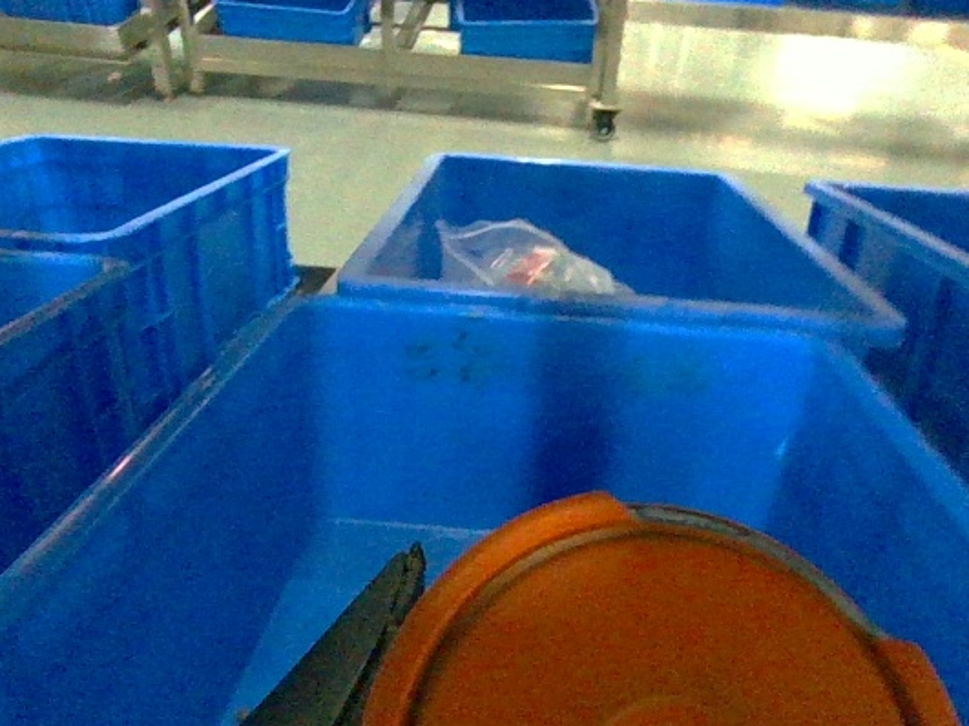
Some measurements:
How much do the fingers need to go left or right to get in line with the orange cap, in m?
Looks like 0.002 m to the right.
